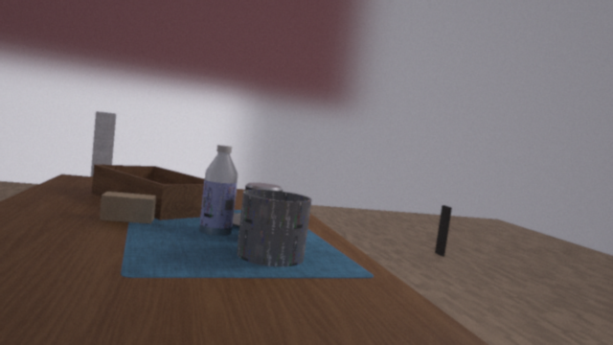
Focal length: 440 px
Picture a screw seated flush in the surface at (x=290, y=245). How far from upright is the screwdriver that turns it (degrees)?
89 deg
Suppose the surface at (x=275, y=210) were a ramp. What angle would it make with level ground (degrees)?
90 deg
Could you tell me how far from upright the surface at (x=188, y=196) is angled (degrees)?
0 deg
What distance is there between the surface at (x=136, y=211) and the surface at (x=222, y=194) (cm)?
18.4 cm
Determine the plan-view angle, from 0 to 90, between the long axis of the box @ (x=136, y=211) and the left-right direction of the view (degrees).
12 deg
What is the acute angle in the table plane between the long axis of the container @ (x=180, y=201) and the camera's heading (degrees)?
50 deg
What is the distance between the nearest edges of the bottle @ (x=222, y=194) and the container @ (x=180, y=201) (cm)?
9.0 cm
